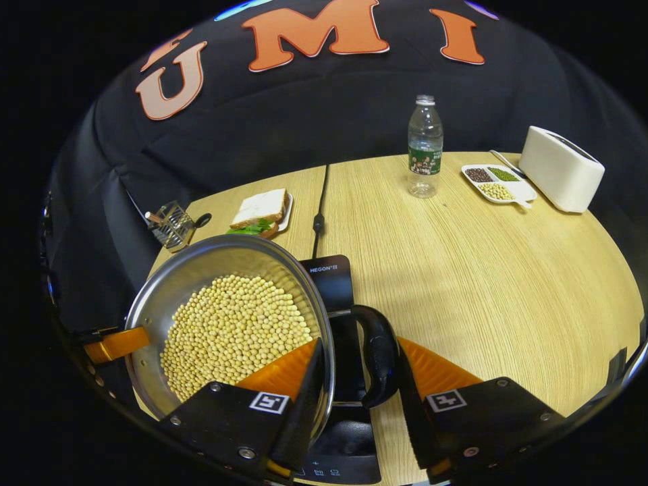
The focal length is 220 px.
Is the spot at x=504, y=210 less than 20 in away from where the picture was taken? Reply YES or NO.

YES

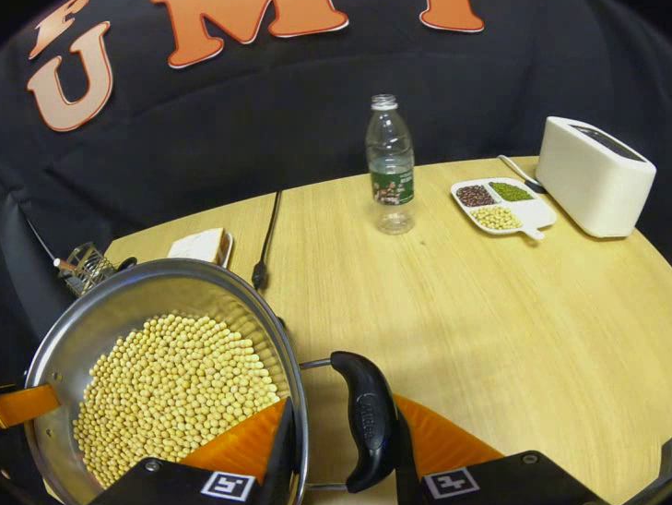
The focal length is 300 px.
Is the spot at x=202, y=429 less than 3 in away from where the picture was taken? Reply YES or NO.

NO

